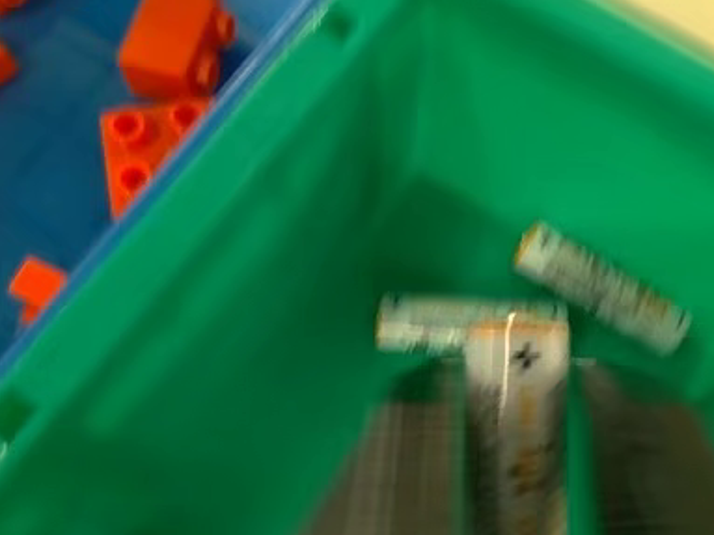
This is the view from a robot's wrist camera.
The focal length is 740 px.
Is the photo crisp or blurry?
The photo is blurry, with soft edges and smeared detail.
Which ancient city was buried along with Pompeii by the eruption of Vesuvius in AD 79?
Herculaneum
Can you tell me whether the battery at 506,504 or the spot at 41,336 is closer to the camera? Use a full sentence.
For the battery at 506,504 versus the spot at 41,336, closer to the camera is the battery at 506,504.
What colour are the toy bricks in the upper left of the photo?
The toy bricks are orange-red.
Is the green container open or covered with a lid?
The green container is open, with its inside visible.
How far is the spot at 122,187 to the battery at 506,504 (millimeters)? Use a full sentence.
Going straight from the spot at 122,187 to the battery at 506,504 covers 148 millimetres.
